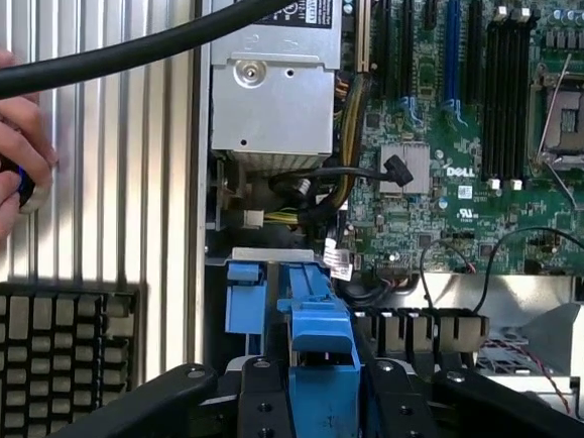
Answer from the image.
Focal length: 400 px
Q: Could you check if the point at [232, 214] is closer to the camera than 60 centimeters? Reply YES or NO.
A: YES.
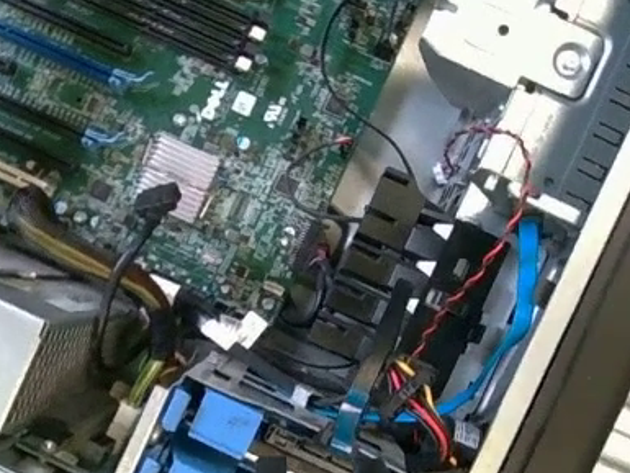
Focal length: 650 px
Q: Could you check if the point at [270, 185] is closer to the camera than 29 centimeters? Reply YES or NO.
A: NO.
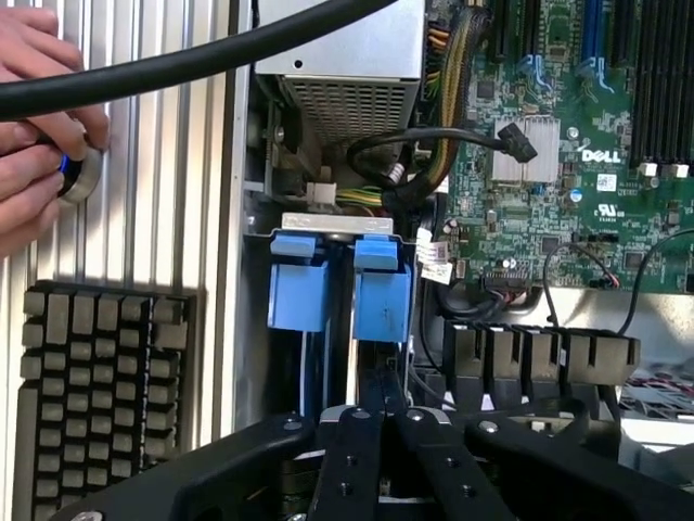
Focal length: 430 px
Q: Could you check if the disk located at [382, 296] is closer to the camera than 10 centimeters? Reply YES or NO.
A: NO.
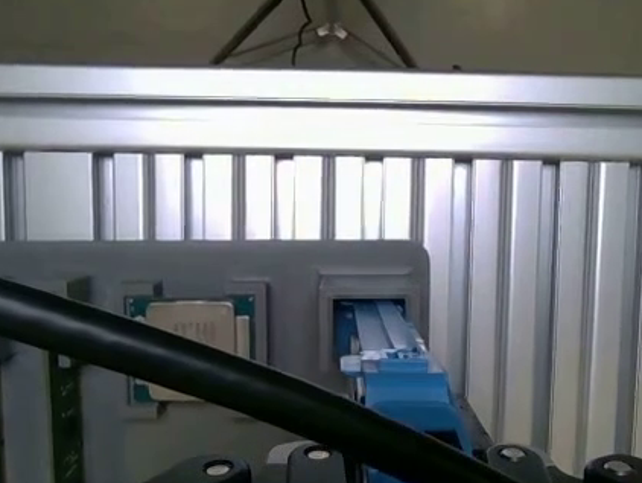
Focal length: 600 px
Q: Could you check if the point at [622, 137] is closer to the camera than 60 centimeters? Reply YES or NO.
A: YES.
